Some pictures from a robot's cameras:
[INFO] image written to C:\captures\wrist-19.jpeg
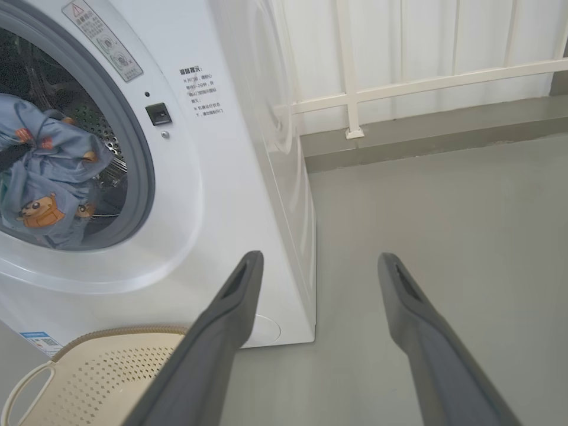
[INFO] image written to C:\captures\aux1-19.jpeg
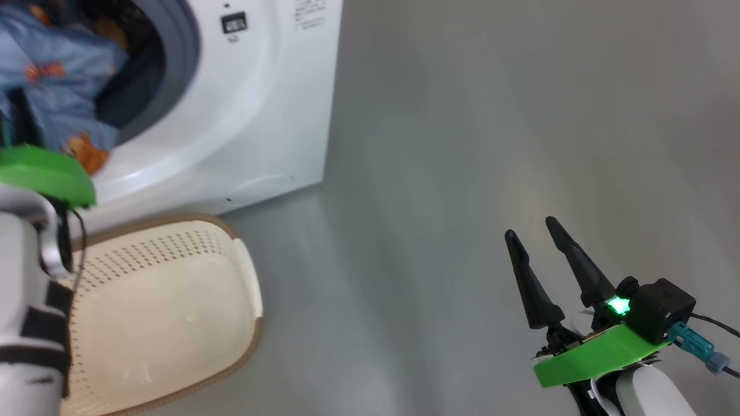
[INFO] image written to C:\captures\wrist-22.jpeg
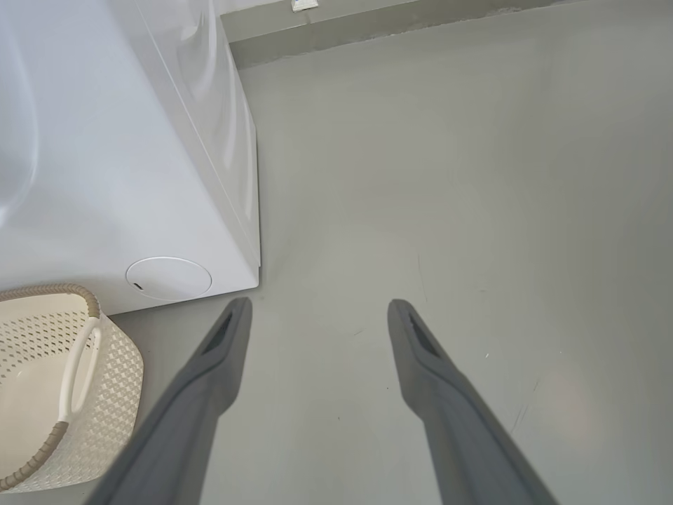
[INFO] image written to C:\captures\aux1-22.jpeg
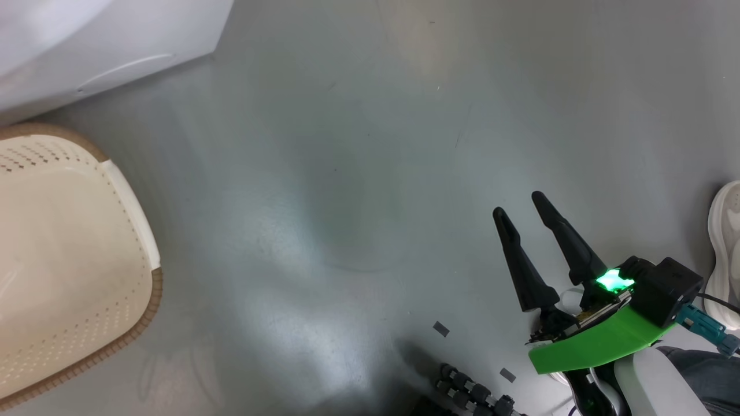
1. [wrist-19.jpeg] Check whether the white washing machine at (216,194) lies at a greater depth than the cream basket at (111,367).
no
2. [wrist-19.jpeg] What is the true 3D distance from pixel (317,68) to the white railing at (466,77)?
50.4 cm
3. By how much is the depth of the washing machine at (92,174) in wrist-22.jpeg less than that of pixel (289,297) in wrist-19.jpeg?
17.0 cm
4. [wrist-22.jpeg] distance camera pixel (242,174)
49.8 cm
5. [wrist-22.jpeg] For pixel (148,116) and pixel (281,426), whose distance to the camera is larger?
pixel (281,426)
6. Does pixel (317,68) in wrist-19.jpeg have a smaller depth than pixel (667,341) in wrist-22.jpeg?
no
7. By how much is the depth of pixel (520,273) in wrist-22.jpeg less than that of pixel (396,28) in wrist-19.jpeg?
40.4 cm
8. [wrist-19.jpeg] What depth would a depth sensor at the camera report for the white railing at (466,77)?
91.2 cm
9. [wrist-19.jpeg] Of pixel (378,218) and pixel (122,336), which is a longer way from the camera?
pixel (378,218)
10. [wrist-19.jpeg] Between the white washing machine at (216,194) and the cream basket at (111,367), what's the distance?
44.4 cm
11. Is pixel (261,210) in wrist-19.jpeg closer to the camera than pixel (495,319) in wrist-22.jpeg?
yes
